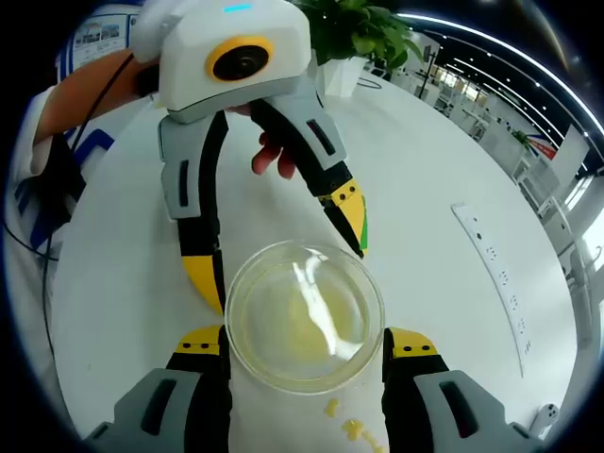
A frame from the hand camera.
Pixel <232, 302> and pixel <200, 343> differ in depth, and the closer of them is pixel <200, 343>.
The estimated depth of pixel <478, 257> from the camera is seven inches.
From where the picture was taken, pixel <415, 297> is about six inches away.
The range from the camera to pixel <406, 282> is six inches.
